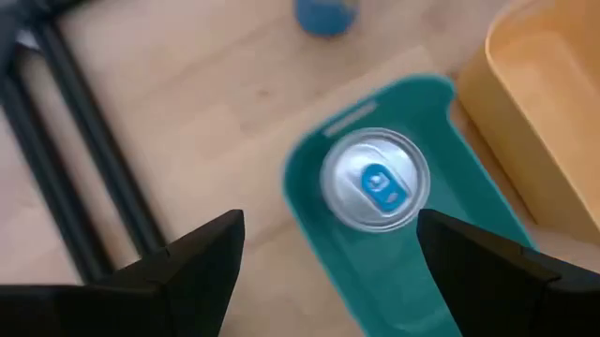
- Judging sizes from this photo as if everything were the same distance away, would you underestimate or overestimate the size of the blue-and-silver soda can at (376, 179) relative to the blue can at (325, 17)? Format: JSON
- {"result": "overestimate"}
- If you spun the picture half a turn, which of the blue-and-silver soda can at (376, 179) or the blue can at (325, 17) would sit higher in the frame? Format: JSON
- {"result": "the blue-and-silver soda can"}
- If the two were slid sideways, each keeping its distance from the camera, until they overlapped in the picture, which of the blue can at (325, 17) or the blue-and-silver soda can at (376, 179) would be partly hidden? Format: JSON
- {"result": "the blue can"}
